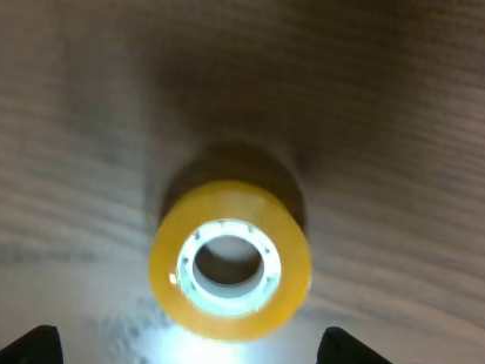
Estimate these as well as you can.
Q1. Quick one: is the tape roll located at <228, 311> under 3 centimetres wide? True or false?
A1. False.

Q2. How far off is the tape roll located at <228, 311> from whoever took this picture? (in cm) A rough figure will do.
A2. 13 centimetres.

